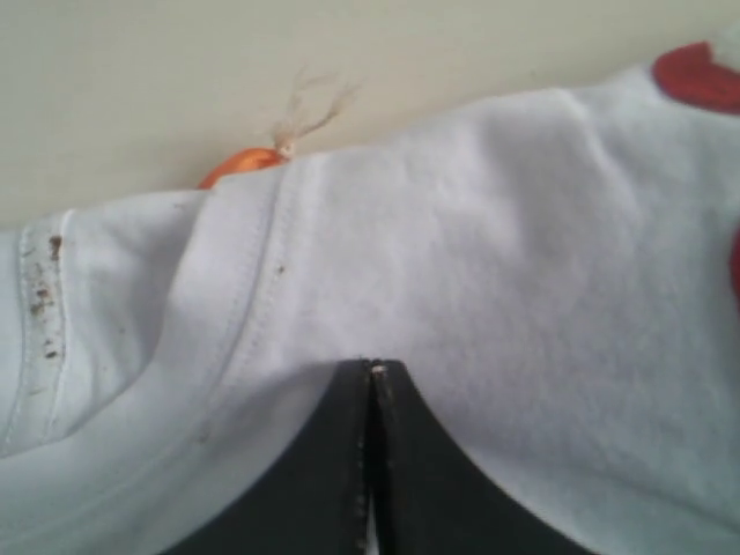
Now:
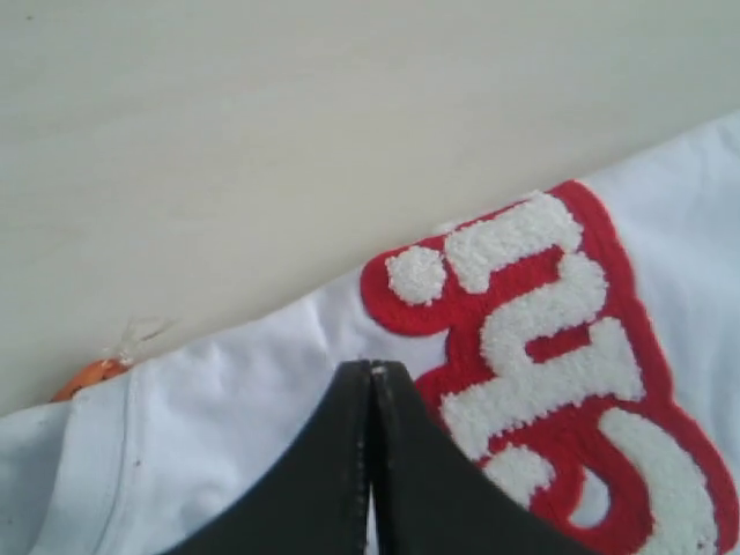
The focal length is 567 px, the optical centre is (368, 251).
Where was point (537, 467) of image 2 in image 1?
out of view
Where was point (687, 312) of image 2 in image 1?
out of view
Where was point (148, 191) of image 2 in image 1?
out of view
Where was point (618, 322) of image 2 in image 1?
out of view
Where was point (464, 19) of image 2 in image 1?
out of view
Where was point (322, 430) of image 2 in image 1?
on the gripper
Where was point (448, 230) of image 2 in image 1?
out of view
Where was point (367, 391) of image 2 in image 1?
on the gripper
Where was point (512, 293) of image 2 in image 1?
out of view
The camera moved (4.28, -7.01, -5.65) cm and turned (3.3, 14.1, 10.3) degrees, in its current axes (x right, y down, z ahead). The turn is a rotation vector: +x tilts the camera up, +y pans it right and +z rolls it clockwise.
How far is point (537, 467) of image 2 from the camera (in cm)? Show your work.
Same point in image 1: out of view, so can't triangulate
Estimated depth ≈ 20.3 cm
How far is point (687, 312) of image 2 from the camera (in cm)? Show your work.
Same point in image 1: out of view, so can't triangulate
Estimated depth ≈ 22.4 cm
